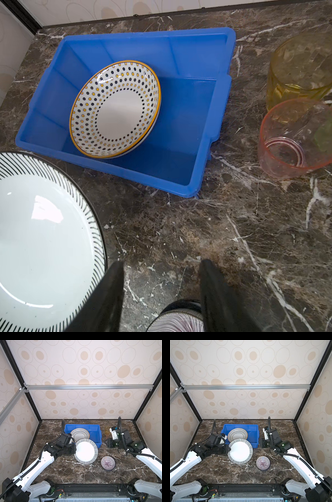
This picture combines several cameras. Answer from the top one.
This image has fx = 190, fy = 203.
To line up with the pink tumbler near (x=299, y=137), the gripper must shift right.
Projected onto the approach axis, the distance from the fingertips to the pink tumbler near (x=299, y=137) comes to 8in.
